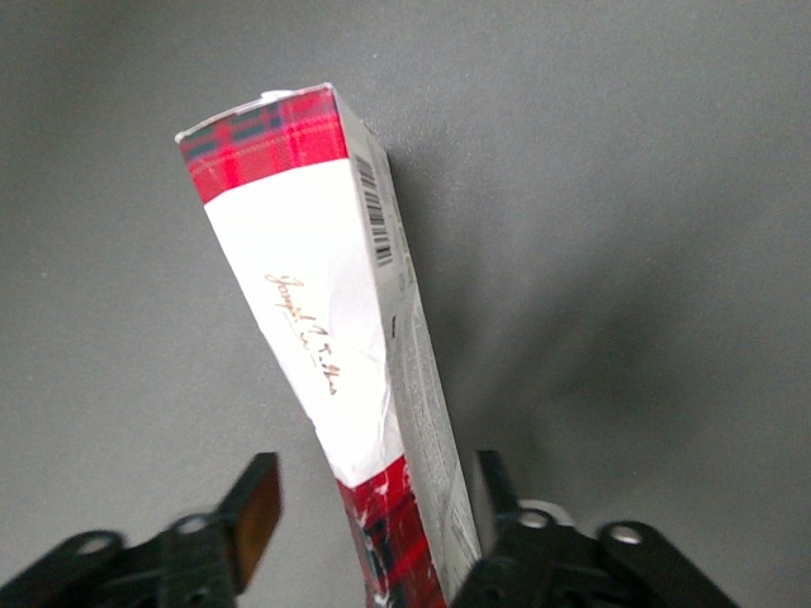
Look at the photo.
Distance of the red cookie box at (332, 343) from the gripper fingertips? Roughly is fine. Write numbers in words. Six centimetres
